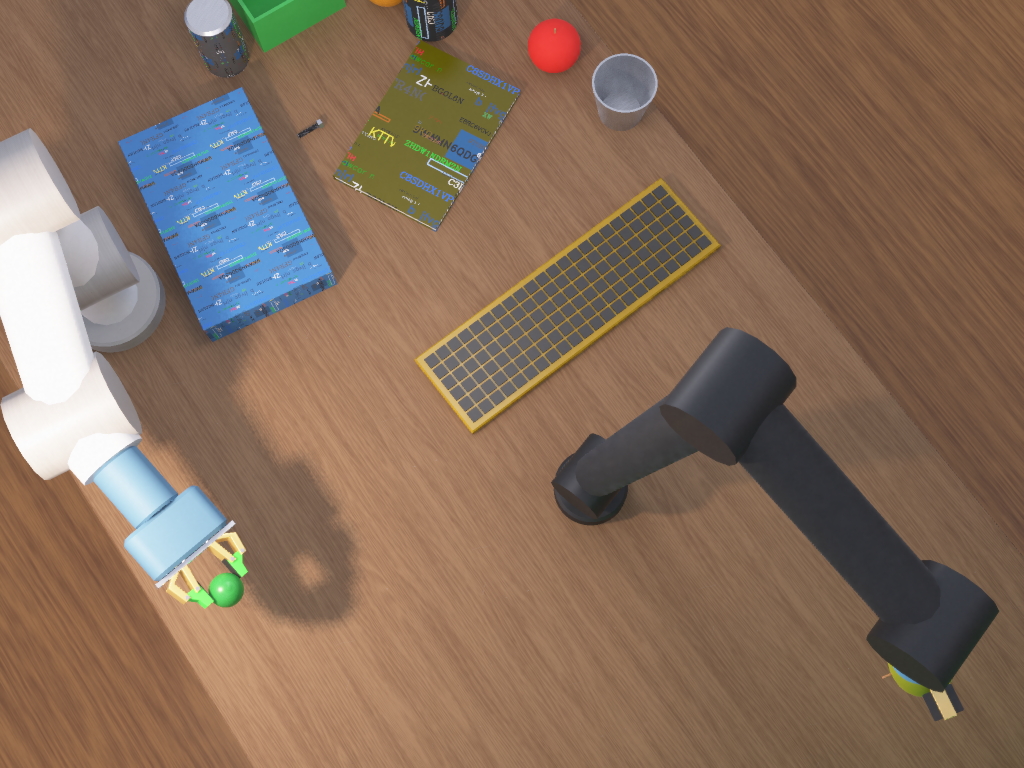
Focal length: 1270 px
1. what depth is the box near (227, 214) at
That's 1.7 m.
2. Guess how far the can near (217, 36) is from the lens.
Estimated at 1.7 m.
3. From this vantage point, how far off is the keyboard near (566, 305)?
Close to 1.7 m.
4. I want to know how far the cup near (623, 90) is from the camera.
1.8 m, roughly.
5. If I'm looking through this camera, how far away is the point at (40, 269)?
Around 1.4 m.
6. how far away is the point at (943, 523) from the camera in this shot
Maybe 1.7 m.
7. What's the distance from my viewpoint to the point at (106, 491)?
It's 1.4 m away.
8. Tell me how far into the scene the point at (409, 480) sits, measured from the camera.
The camera is 1.7 m from the point at (409, 480).
